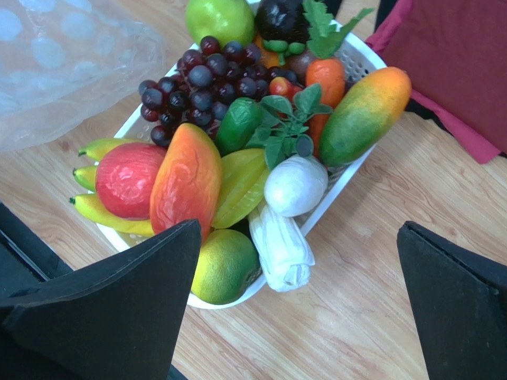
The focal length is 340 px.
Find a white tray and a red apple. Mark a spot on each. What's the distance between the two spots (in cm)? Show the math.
White tray: pixel (359, 58), depth ≈ 40.4 cm
Red apple: pixel (130, 164), depth ≈ 31.5 cm
Offset in the image plane ≈ 26.5 cm
Depth offset = 40.4 - 31.5 = 8.9 cm
Total distance = √(offset in the image plane² + depth offset²) = √(26.5² + 8.9²) = 28.0 cm
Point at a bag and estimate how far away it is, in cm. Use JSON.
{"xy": [21, 56], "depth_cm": 30.7}
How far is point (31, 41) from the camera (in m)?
0.309
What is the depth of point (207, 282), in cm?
31.1
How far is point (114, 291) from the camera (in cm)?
8.3
